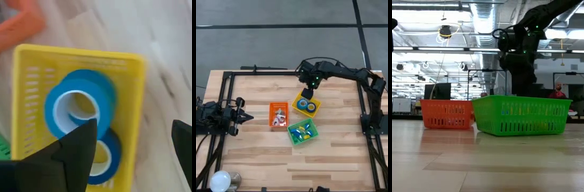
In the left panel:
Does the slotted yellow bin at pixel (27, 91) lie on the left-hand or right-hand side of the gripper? The lateral correction needed for the slotted yellow bin at pixel (27, 91) is to the left.
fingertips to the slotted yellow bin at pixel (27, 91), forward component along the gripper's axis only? The forward offset of the slotted yellow bin at pixel (27, 91) from the gripper's fingertips along the tool axis is 5.8 cm.
